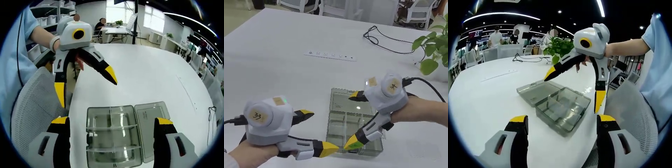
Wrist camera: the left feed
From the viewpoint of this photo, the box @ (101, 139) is 0.156 m away.
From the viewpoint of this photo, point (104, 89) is 0.269 m away.
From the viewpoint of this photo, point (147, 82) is 0.293 m away.
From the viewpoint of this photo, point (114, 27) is 2.089 m away.
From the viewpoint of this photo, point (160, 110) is 0.183 m away.
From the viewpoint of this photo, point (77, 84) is 0.284 m away.
